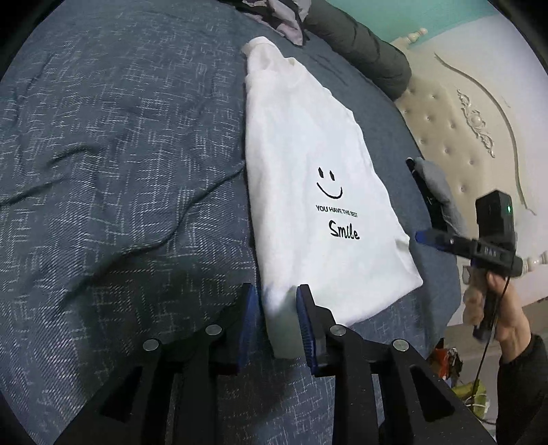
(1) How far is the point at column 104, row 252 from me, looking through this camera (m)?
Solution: 0.084 meters
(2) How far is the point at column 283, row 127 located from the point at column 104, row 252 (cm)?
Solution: 17.3 centimeters
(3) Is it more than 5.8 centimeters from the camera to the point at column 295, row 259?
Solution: yes
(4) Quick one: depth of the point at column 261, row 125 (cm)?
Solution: 16.0 centimeters
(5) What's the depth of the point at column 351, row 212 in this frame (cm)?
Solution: 20.9 centimeters
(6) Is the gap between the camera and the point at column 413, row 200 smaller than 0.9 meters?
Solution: yes
